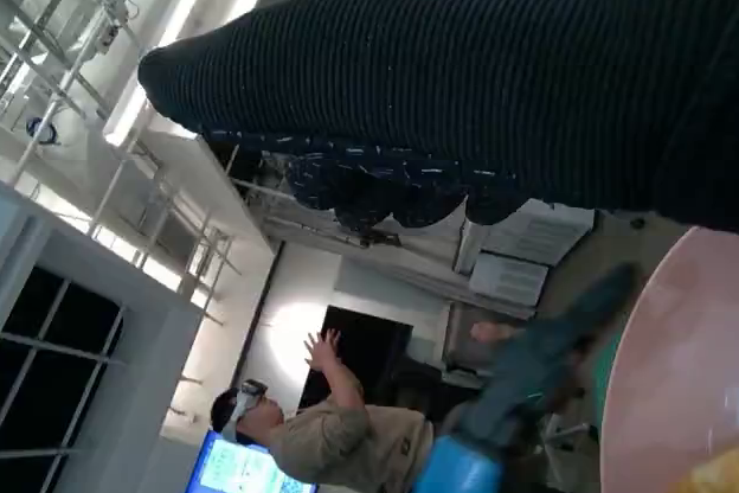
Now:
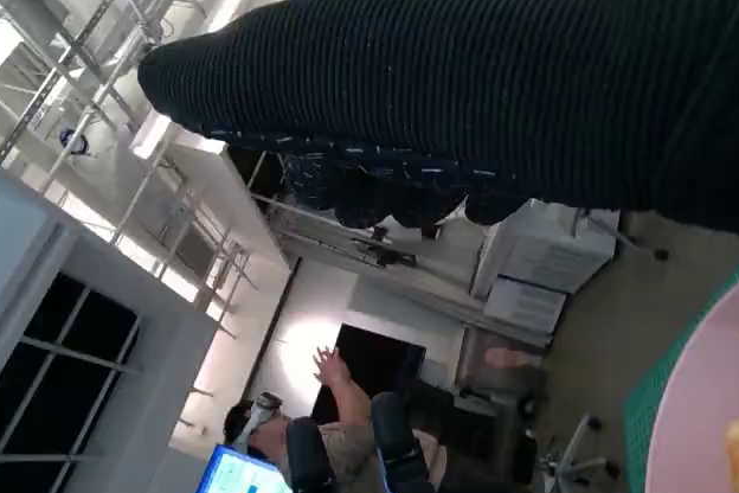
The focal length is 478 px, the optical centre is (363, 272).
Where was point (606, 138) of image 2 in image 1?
on the gripper
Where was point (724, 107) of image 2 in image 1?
on the gripper
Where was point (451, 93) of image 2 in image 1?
on the gripper
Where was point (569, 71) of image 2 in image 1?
on the gripper
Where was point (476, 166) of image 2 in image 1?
on the gripper
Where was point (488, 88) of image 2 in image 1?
on the gripper
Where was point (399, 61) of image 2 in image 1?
moved
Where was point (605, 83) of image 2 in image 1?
on the gripper
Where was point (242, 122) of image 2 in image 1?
on the gripper
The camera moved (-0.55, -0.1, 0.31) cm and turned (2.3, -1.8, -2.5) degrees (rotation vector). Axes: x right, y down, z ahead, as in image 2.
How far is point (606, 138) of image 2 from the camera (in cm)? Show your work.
In image 1: it moves with the camera, so can't triangulate
Depth ≈ 6.9 cm
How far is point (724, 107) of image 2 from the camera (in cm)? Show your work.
In image 1: it moves with the camera, so can't triangulate
Depth ≈ 6.0 cm
